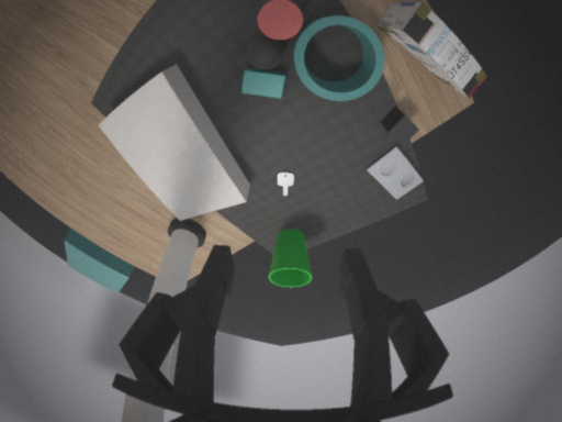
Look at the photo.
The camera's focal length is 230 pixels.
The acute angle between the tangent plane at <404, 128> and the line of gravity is 90 degrees.
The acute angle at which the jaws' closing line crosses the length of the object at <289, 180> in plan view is 89 degrees.
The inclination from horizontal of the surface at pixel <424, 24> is 0 degrees.
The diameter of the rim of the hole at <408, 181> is 31 mm.
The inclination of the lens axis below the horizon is 43 degrees.
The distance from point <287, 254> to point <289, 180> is 137 mm.
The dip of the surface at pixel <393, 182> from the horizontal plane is 0 degrees.
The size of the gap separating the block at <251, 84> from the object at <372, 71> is 16 mm.
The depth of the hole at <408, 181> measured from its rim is 8 mm.
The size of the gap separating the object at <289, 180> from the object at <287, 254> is 95 mm.
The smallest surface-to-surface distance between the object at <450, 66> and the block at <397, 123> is 74 mm.
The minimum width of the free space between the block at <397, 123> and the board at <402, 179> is 17 mm.
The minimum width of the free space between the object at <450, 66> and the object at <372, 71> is 19 mm.
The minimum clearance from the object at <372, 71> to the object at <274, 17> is 4 mm.
